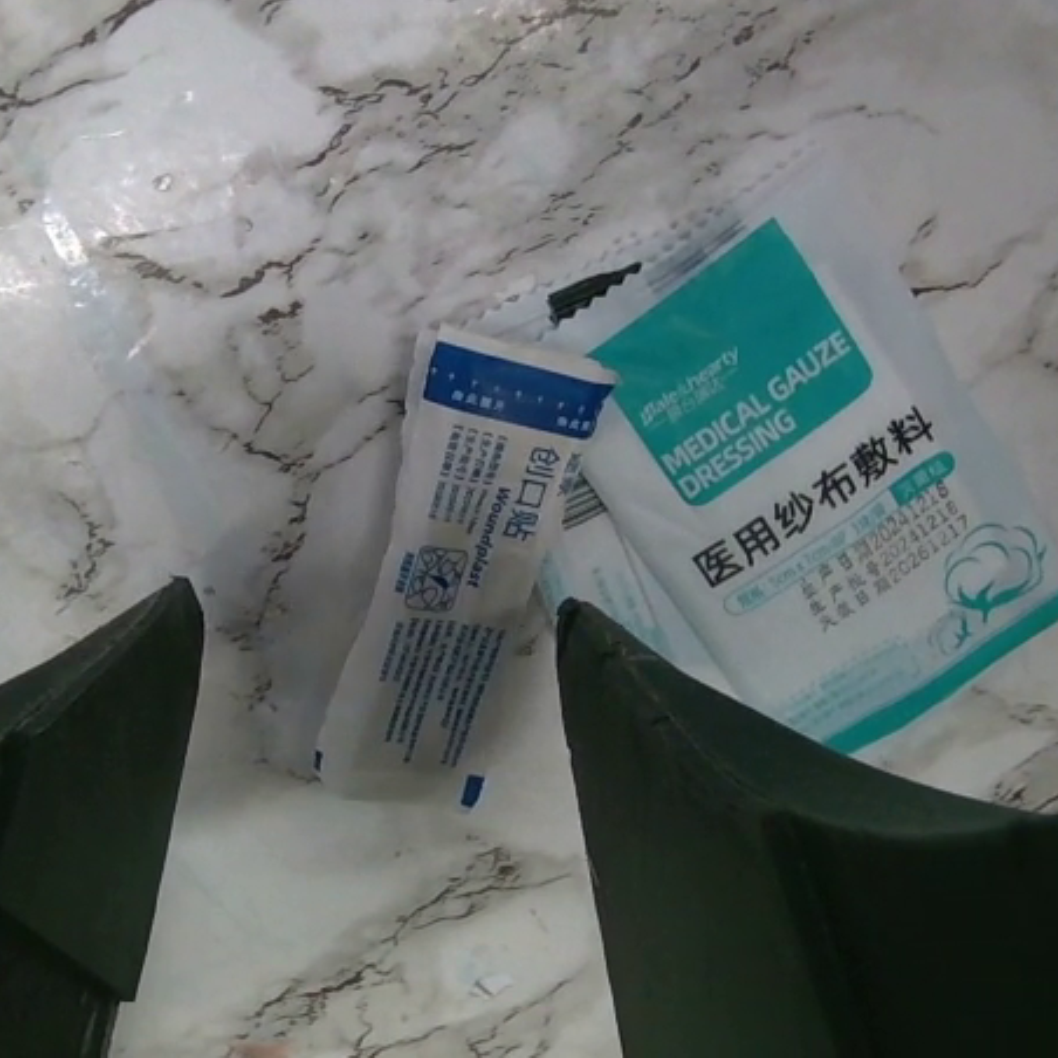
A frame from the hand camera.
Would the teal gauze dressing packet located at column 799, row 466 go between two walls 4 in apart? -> yes
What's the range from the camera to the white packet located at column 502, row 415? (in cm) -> 13.8 cm from the camera.
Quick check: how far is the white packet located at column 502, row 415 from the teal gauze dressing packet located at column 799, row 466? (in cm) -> That's roughly 5.3 cm.
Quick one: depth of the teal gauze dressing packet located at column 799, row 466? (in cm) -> Roughly 15.1 cm.
